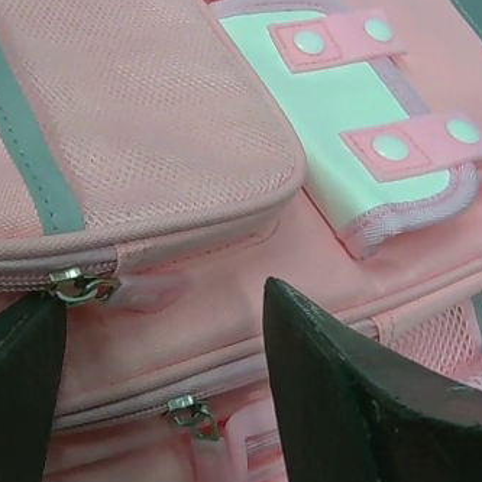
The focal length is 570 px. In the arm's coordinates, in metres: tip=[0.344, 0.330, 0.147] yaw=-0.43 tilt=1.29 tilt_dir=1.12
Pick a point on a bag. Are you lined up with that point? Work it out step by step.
Bag: pixel (126, 55)
Going straight down, the gripper lands at: (161, 291)
Error right in the picture ≈ -0.011 m
Error up in the picture ≈ 0.070 m
Picture right, in the arm's axes = (cos(yaw), sin(yaw)) = (cos(-0.43), sin(-0.43)) = (0.909, -0.417)
Picture up, in the arm's axes = (-sin(yaw), cos(yaw)) = (0.417, 0.909)
Move = error right × picture right + error up × picture up = -0.011 × (0.909, -0.417) + 0.070 × (0.417, 0.909) = (0.019, 0.068) m
Goal = tip + move = (0.344, 0.330) + (0.019, 0.068) = (0.363, 0.398) m
Distance to move = √(0.019² + 0.068²) = 0.071 m
Lined up (within 0.02 m)? 0.071 ≥ 0.02, so no
